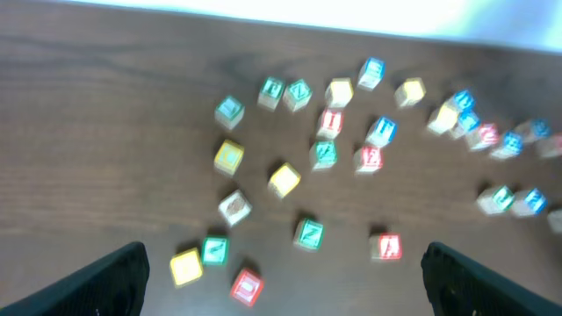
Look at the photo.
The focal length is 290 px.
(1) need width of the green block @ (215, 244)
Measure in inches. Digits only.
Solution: 1.2
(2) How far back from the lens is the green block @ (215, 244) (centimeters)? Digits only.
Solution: 34.8
